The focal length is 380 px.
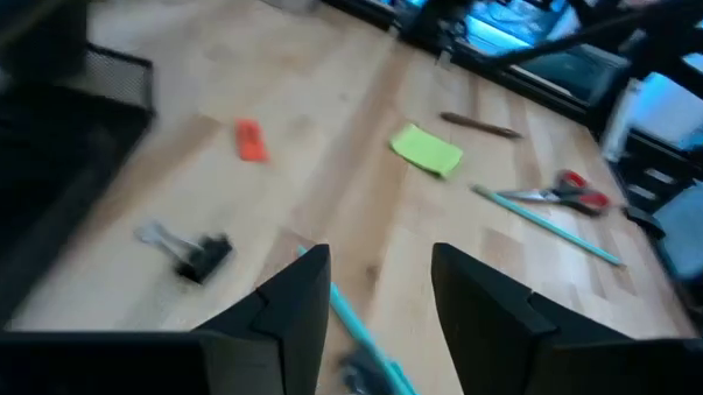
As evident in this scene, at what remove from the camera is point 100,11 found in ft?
1.359

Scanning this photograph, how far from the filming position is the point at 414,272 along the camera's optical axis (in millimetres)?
298

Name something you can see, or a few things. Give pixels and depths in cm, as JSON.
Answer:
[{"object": "teal pen", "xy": [356, 323], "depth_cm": 24.0}]

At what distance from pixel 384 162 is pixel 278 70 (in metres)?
0.181

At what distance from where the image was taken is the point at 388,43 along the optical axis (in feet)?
2.192

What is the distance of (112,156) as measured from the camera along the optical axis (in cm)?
26.0

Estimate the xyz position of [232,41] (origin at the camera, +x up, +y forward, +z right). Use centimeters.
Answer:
(19.5, 46.9, -14.9)

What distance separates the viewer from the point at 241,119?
361 mm

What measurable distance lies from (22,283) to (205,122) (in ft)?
0.641

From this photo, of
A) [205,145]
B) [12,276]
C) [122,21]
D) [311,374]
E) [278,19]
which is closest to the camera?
[311,374]

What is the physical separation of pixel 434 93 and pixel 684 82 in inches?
18.38

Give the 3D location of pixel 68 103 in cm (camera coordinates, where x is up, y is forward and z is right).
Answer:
(7.4, 29.1, -22.2)

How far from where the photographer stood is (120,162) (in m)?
0.270

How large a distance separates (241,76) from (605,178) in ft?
1.772

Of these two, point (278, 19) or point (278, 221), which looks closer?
point (278, 221)

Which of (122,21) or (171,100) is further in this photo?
(122,21)

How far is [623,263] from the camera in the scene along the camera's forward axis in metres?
0.413

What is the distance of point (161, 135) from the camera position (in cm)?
30.8
